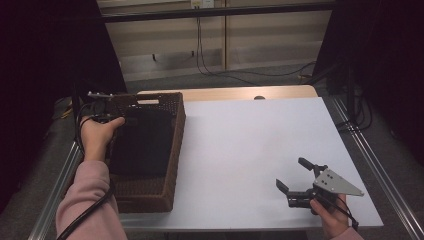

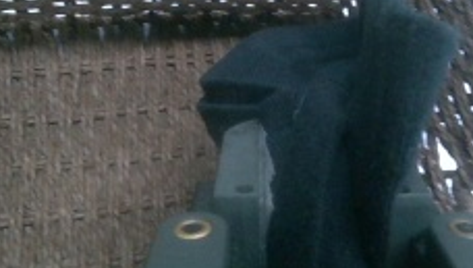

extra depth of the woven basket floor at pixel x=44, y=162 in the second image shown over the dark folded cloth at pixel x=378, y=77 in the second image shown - 14.8 centimeters
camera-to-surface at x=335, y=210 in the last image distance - 8.2 centimeters
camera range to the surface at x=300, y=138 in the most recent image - 8.4 centimeters
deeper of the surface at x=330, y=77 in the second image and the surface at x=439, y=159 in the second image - the surface at x=439, y=159 in the second image
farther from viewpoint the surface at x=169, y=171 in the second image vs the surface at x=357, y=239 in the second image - the surface at x=169, y=171 in the second image
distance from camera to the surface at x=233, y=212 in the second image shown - 8.0 centimeters
